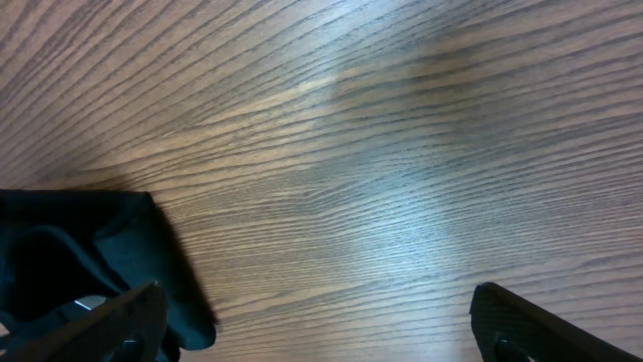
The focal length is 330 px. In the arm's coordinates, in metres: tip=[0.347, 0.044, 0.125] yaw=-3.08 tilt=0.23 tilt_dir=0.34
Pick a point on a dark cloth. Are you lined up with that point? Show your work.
Dark cloth: pixel (90, 245)
Spot straight below the gripper: (365, 138)
Offset right in the picture ~ -0.199 m
Offset up in the picture ~ -0.086 m
Picture right, in the arm's axes = (cos(yaw), sin(yaw)) = (cos(-3.08), sin(-3.08)) = (-0.998, -0.062)
Picture up, in the arm's axes = (-sin(yaw), cos(yaw)) = (0.062, -0.998)
Move = offset right * picture right + offset up * picture up = -0.199 * (-0.998, -0.062) + (-0.086) * (0.062, -0.998) = (0.193, 0.098) m
Goal = tip + move = (0.347, 0.044) + (0.193, 0.098) = (0.540, 0.142) m
Length of the move = sqrt(0.193**2 + 0.098**2) = 0.216 m
Lined up (within 0.02 m)? 0.216 >= 0.02, so no
